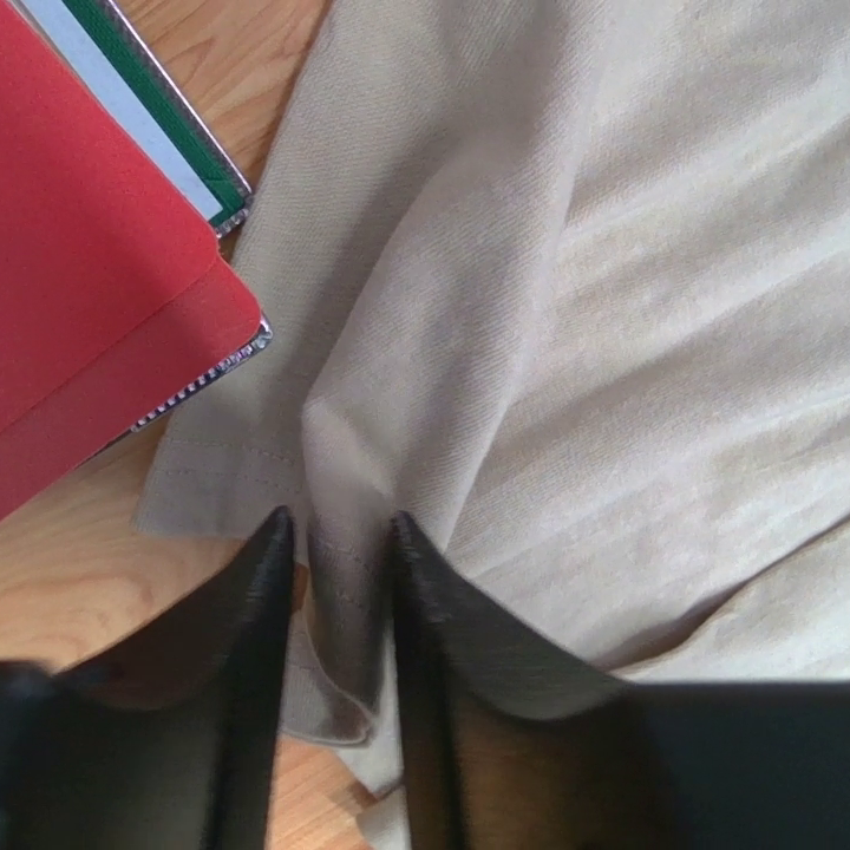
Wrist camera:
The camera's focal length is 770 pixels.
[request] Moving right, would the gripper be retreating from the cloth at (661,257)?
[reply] No.
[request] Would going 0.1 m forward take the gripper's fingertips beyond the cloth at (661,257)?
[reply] Yes.
